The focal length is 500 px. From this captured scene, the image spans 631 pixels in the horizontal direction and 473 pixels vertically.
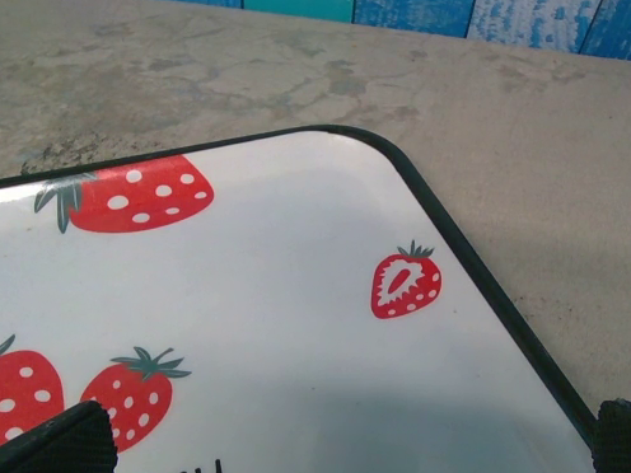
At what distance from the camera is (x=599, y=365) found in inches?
7.76

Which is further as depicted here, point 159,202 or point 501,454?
point 159,202

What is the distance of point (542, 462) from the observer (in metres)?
0.167

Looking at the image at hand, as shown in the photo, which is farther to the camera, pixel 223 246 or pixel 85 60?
pixel 85 60

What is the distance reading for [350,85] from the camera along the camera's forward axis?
34.2 centimetres

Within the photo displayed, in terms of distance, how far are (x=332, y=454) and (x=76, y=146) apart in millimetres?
222

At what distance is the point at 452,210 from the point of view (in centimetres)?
26.0

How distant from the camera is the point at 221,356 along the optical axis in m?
0.196

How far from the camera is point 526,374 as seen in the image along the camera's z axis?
0.187m

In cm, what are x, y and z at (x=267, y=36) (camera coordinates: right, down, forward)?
(-3.6, -15.2, 38.7)

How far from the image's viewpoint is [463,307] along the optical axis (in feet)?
0.677

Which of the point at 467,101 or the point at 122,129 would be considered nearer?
the point at 122,129

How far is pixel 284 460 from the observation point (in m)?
0.168

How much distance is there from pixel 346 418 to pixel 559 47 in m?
0.369

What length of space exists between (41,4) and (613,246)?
44.5 centimetres

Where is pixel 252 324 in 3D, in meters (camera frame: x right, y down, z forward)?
(-0.026, 0.036, 0.206)

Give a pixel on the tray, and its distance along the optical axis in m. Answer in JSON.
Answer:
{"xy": [294, 337], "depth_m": 0.201}

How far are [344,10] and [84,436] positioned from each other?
0.404 meters
